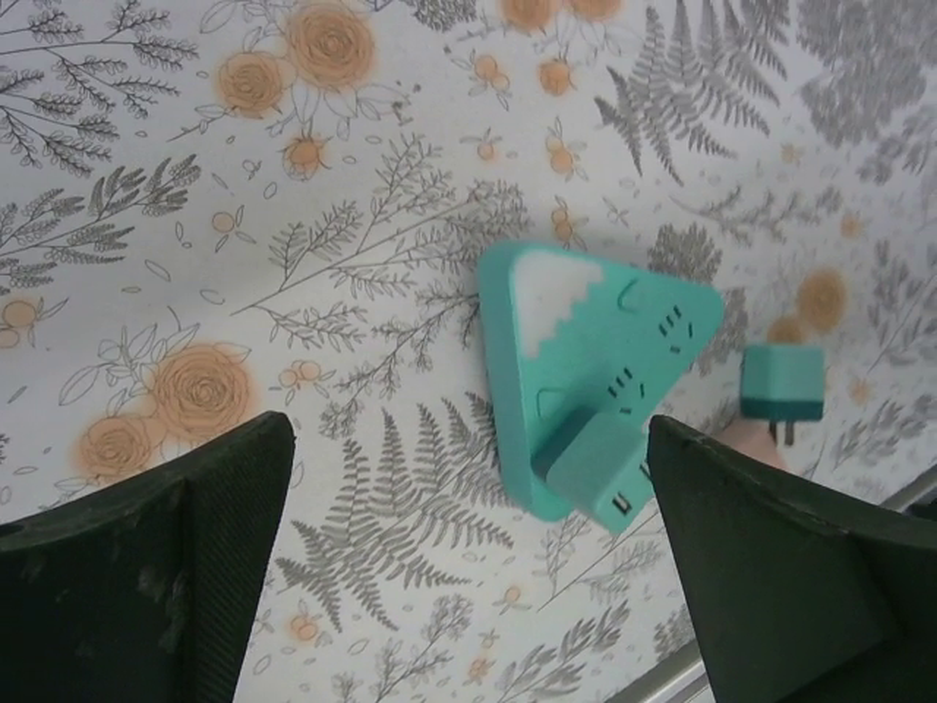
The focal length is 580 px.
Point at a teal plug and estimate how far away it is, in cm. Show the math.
Location: (782, 374)
Endpoints: (741, 394), (823, 394)
Size in pixels = 823 - 741 = 82 px
Physical size ≈ 4.5 cm
Distance = focal length × physical size / size in pixels = 580 × 4.5 / 82 = 31.8 cm
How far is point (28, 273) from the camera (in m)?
0.237
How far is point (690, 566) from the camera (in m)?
0.118
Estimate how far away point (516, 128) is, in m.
0.299
